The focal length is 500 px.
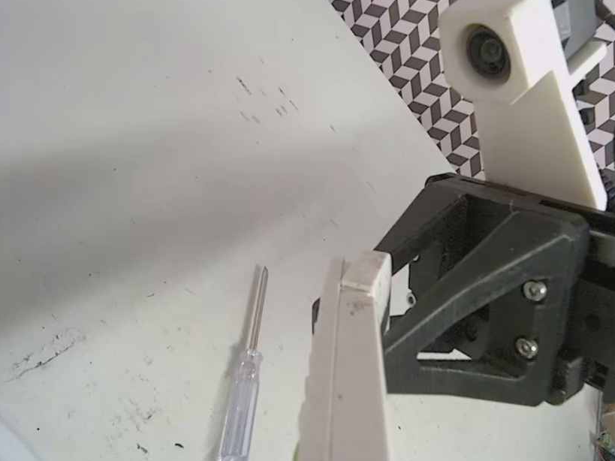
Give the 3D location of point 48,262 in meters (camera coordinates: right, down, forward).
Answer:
(-0.145, 0.017, 0.290)

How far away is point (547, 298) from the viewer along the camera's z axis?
0.178 meters

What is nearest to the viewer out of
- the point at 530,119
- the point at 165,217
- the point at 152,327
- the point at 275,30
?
the point at 530,119

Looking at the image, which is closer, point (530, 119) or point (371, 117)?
point (530, 119)

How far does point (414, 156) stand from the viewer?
64.8 cm

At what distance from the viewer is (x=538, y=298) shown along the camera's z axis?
0.177 metres

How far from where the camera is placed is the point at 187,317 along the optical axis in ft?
1.081

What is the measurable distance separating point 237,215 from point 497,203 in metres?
0.245

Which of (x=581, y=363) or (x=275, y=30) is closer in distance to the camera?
(x=581, y=363)

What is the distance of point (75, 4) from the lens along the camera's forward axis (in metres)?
0.405

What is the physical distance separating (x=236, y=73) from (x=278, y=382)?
287 mm

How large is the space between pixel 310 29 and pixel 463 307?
1.841ft

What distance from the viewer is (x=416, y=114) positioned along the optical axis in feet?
2.510

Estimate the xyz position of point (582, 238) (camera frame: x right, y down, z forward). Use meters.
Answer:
(0.098, 0.002, 0.177)

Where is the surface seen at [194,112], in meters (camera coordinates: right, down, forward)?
(-0.094, -0.094, 0.434)

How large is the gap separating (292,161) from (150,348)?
9.29 inches

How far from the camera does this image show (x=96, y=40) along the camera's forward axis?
39.9 cm

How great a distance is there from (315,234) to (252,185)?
0.070 meters

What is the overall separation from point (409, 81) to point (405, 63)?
2.5cm

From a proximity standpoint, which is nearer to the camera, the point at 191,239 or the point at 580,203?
the point at 580,203

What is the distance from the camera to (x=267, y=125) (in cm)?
49.0

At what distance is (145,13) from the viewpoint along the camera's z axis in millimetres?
453

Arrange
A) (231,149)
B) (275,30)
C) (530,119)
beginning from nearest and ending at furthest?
1. (530,119)
2. (231,149)
3. (275,30)
